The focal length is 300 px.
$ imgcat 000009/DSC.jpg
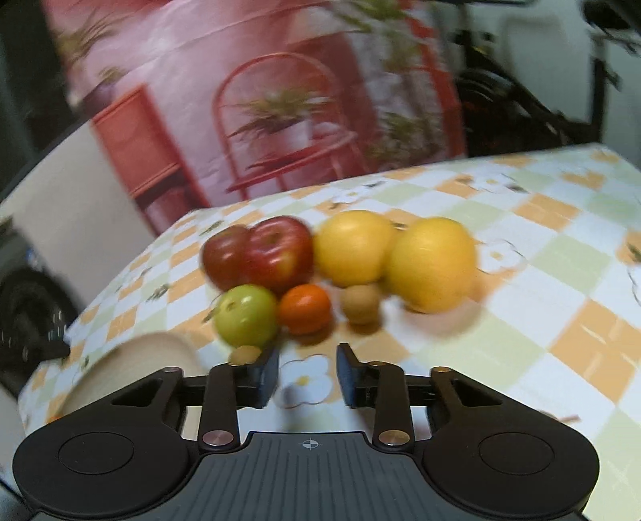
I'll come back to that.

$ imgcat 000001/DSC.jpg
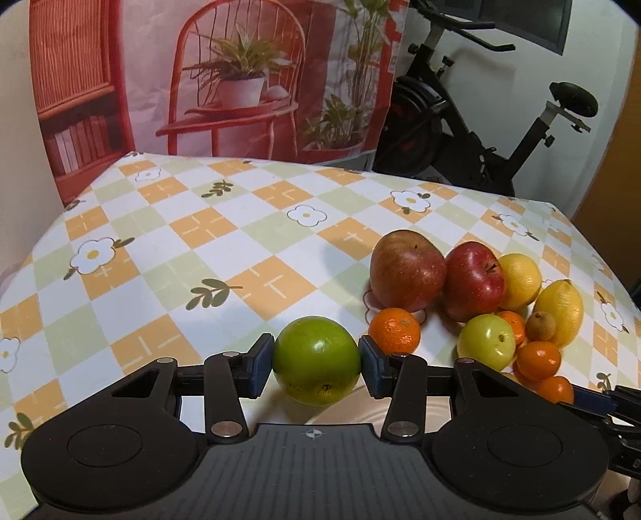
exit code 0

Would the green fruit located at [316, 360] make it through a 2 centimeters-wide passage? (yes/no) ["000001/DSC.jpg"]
no
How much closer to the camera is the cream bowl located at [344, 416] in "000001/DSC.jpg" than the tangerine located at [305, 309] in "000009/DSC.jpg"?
4.0 centimeters
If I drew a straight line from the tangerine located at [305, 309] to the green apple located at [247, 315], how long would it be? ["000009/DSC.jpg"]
roughly 3.8 centimeters
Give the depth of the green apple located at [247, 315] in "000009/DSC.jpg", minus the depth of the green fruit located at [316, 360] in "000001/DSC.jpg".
5.8 centimeters
